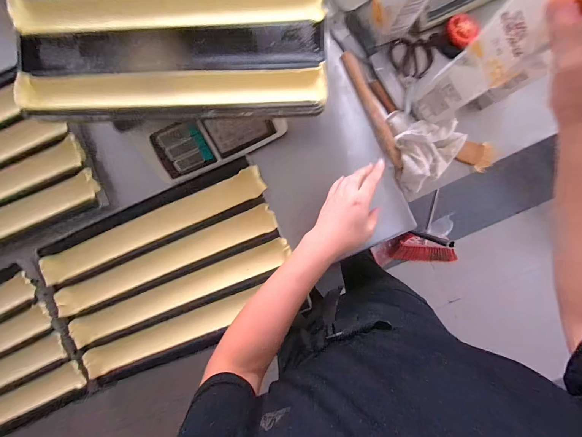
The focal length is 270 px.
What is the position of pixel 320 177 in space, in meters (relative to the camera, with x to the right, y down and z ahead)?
(0.075, -0.102, 0.675)

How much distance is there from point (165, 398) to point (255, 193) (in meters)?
0.657

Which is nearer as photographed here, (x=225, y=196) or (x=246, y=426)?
(x=246, y=426)

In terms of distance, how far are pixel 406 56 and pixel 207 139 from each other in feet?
1.657

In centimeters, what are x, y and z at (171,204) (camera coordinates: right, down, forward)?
(-29.9, -3.4, 67.5)

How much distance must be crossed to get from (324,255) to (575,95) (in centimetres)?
34.1

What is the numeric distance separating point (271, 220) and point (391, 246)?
99.1 cm

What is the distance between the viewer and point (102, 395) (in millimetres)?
705

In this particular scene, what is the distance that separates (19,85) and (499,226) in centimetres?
162.9

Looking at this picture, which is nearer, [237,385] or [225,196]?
[237,385]

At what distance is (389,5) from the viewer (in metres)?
0.521

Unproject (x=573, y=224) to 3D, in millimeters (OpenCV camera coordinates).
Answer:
(344, 6, 328)

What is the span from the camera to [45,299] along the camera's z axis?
0.703m

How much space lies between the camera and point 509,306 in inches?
46.71

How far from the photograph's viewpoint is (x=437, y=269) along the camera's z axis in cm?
143.7

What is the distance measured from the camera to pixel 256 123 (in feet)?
1.983

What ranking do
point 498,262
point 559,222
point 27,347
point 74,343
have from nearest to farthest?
point 559,222, point 74,343, point 27,347, point 498,262

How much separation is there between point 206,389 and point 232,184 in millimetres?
423

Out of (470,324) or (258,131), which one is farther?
(470,324)

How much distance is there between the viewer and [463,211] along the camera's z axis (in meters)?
1.267

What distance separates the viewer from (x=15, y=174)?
69.9cm

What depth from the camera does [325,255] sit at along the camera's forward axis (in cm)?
43.6

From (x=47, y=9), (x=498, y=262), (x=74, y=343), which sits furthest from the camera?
(x=498, y=262)
